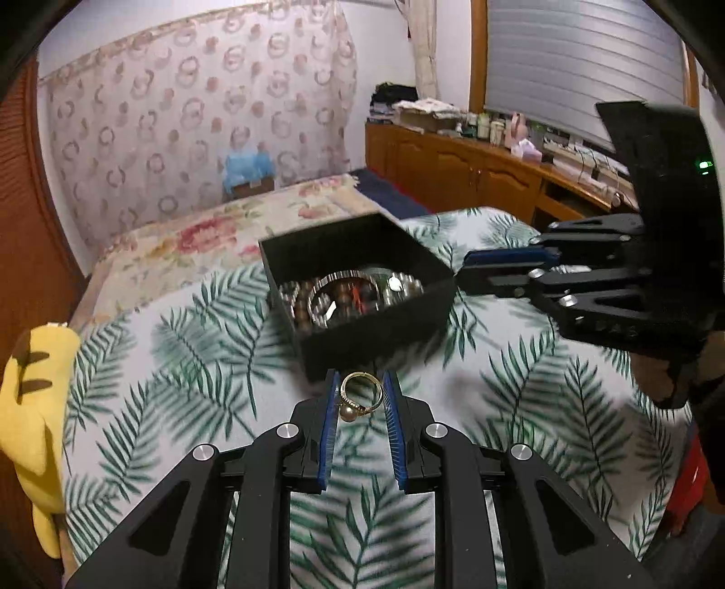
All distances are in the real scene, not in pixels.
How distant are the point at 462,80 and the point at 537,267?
214.9 centimetres

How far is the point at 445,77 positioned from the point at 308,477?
7.799 feet

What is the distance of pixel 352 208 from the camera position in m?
1.10

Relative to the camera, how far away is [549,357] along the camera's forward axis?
8.34 inches

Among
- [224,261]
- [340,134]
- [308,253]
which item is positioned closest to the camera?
[308,253]

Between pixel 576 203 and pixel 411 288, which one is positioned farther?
pixel 576 203

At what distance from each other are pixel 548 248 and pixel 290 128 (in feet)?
6.90

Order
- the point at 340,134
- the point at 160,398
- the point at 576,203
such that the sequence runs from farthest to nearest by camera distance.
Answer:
the point at 340,134 > the point at 576,203 > the point at 160,398

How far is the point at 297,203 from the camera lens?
3.772 feet

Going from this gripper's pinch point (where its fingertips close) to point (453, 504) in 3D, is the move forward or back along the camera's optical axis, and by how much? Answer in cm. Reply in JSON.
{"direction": "back", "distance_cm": 8.0}

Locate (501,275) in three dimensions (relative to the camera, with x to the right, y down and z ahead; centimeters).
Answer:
(7.6, -1.8, 13.8)

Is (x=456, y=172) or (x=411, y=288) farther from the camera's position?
(x=456, y=172)

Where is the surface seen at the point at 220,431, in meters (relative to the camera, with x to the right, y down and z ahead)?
(-0.101, 0.087, 0.166)

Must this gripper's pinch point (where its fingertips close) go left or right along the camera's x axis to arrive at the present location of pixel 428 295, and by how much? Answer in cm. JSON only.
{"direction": "right", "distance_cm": 4.6}

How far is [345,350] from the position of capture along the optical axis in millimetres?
188

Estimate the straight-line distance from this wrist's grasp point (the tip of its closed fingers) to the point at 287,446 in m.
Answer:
0.06

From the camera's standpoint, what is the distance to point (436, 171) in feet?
5.04

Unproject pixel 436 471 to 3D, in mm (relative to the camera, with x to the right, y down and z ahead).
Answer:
(20, 45, 66)

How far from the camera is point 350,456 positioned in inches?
6.29

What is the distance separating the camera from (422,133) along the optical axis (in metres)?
1.50

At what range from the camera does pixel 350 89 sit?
165.5 centimetres

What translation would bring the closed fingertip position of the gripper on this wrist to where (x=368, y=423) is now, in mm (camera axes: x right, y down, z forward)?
(4, 43, 46)

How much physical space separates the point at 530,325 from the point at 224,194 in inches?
81.62

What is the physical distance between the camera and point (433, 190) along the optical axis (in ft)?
5.34

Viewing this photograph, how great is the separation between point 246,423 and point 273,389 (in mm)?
34

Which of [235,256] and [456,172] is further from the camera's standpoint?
[456,172]

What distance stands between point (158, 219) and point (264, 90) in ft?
3.88
